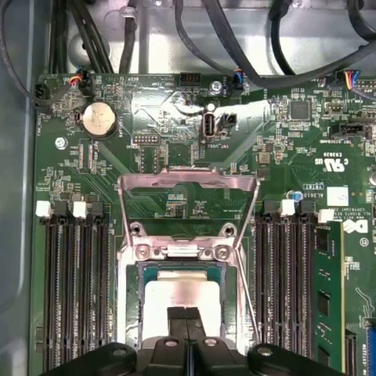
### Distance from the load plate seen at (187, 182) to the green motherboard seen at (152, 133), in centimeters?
The segment joining the green motherboard seen at (152, 133) and the load plate seen at (187, 182) has a length of 3.7 centimeters.

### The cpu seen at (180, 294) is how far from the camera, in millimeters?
In this image, the depth of the cpu seen at (180, 294) is roughly 175 millimeters.

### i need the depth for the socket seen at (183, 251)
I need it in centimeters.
The depth of the socket seen at (183, 251) is 18.1 centimeters.

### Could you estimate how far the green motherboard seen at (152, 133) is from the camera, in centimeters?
The depth of the green motherboard seen at (152, 133) is 18.9 centimeters.

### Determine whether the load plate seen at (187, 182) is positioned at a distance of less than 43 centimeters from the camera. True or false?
true

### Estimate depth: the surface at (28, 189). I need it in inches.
The camera sees the surface at (28, 189) at a depth of 7.0 inches.

